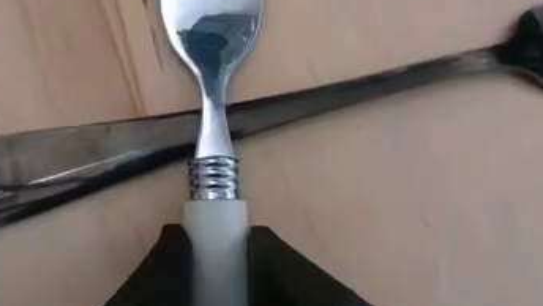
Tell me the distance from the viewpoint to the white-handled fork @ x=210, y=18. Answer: 10.3 centimeters
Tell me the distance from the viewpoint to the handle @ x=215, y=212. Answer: 9.4 centimeters
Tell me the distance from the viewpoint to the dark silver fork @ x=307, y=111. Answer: 10.5 centimeters
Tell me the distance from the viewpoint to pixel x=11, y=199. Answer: 9.0 centimeters
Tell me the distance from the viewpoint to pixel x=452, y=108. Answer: 11.6 centimeters
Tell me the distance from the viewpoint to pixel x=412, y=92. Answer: 11.3 centimeters
